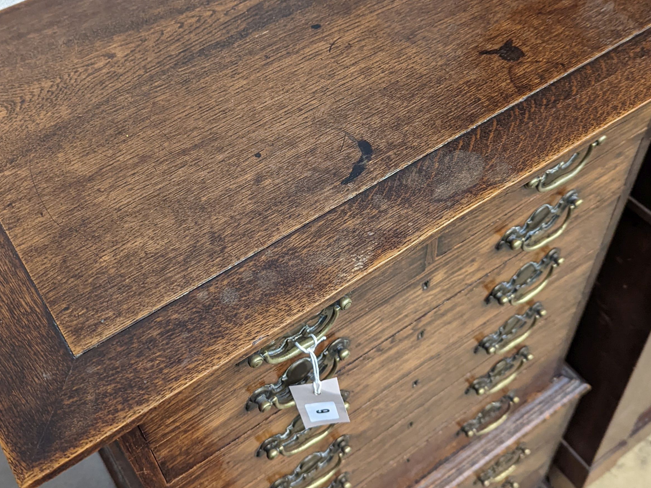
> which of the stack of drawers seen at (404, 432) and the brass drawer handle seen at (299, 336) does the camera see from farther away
stack of drawers
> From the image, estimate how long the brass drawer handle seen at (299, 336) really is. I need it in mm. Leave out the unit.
107
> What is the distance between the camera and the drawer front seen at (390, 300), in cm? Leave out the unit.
102.2
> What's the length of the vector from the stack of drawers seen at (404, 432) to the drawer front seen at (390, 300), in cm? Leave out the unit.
28.8
